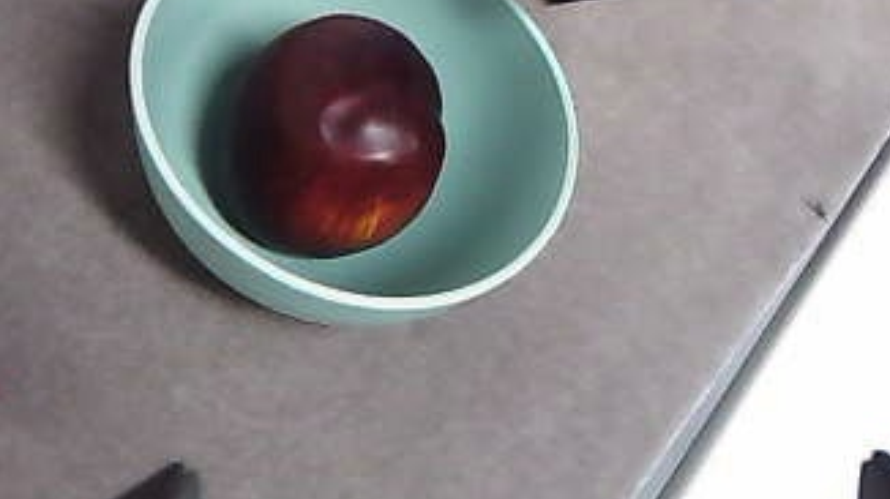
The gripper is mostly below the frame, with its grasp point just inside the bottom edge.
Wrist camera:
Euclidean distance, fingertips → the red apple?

That's about 8.1 in.

